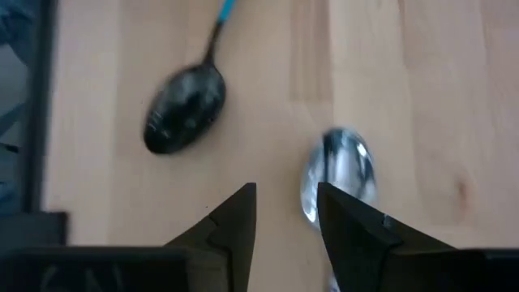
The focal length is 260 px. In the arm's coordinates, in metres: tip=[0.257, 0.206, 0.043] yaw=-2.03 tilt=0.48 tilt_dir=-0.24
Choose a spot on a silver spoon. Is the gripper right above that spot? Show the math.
Silver spoon: pixel (339, 165)
Spot straight below the gripper: (287, 186)
Error right in the picture ≈ 0.026 m
Error up in the picture ≈ 0.012 m
Picture right, in the arm's axes = (cos(yaw), sin(yaw)) = (cos(-2.03), sin(-2.03)) = (-0.443, -0.896)
Picture up, in the arm's axes = (-sin(yaw), cos(yaw)) = (0.896, -0.443)
Move = error right × picture right + error up × picture up = 0.026 × (-0.443, -0.896) + 0.012 × (0.896, -0.443) = (-0.001, -0.029) m
Target = tip + move = (0.257, 0.206) + (-0.001, -0.029) = (0.256, 0.177) m
Length of the move = √((-0.001)² + (-0.029)²) = 0.029 m
Lined up (within 0.02 m)? 0.029 ≥ 0.02, so no
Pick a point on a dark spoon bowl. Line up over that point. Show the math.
Dark spoon bowl: pixel (190, 98)
Spot straight below the gripper: (287, 186)
Error right in the picture ≈ -0.052 m
Error up in the picture ≈ 0.048 m
Picture right, in the arm's axes = (cos(yaw), sin(yaw)) = (cos(-2.03), sin(-2.03)) = (-0.443, -0.896)
Picture up, in the arm's axes = (-sin(yaw), cos(yaw)) = (0.896, -0.443)
Move = error right × picture right + error up × picture up = -0.052 × (-0.443, -0.896) + 0.048 × (0.896, -0.443) = (0.066, 0.025) m
Target = tip + move = (0.257, 0.206) + (0.066, 0.025) = (0.323, 0.231) m
Length of the move = √(0.066² + 0.025²) = 0.071 m
Lined up before the move (within 0.02 m)? 0.071 ≥ 0.02, so no
